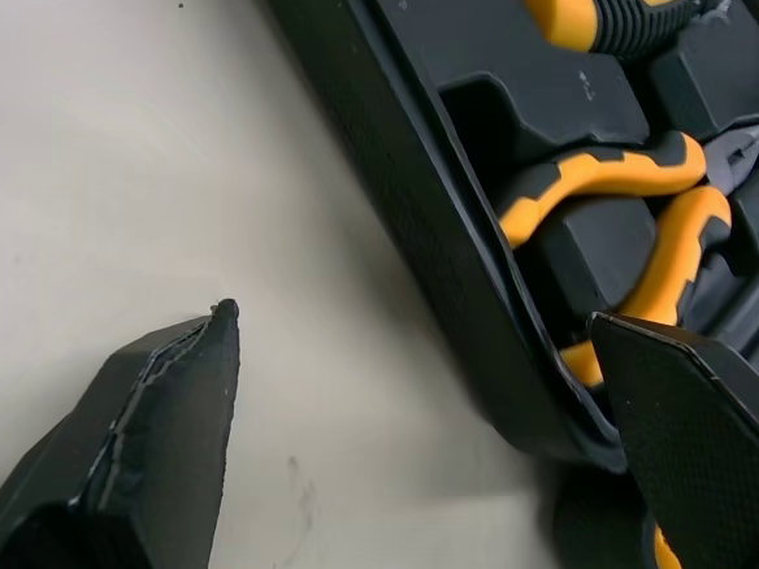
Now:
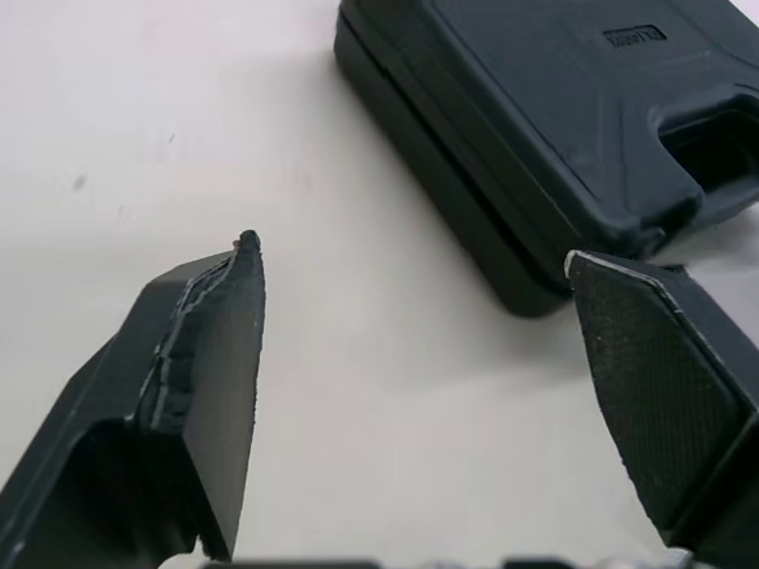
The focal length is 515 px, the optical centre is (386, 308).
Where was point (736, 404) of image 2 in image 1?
on the gripper
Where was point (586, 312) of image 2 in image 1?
on the gripper
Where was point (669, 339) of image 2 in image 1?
on the gripper
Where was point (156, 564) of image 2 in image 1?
on the gripper
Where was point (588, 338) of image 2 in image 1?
on the gripper
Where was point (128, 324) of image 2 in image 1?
on the gripper
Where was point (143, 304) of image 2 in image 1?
on the gripper
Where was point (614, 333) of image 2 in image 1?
on the gripper
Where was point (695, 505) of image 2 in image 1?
on the gripper
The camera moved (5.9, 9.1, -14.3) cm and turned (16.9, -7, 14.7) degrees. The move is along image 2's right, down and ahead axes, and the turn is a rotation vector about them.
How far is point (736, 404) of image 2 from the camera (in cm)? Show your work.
Match in image 1: it moves with the camera, so can't triangulate
Estimated depth ≈ 5.6 cm
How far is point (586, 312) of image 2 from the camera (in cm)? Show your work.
Match in image 1: it moves with the camera, so can't triangulate
Estimated depth ≈ 9.2 cm
